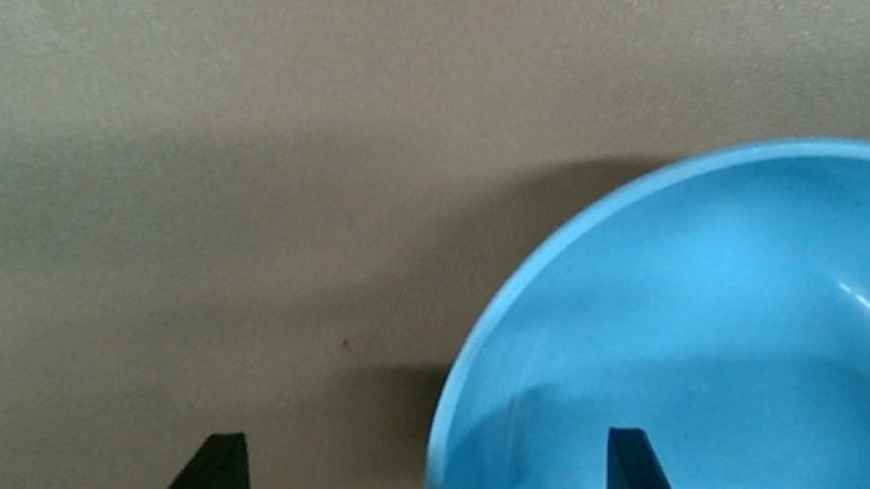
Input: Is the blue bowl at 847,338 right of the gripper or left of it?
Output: Looks like right.
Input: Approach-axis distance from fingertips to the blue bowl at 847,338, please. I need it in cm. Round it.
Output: 2 cm.
